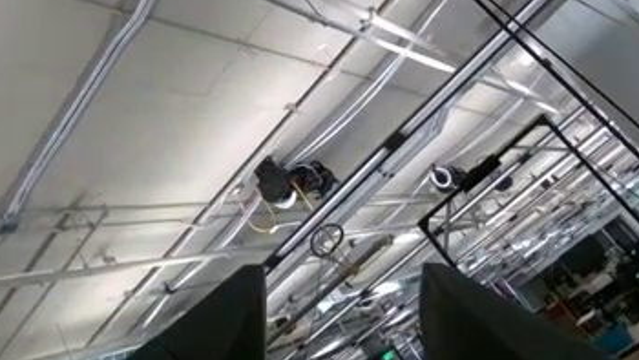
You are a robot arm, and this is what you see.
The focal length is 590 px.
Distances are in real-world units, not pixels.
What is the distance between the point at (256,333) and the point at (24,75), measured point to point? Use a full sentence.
The direct distance between the point at (256,333) and the point at (24,75) works out to 2.43m.
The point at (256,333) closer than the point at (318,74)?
yes
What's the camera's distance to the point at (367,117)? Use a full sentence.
The distance from the camera to the point at (367,117) is 3.84m.
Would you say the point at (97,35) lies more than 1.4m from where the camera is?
yes
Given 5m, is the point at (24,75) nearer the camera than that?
yes
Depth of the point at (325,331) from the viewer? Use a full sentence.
The range from the camera to the point at (325,331) is 4.79m.
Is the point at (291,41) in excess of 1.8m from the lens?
yes
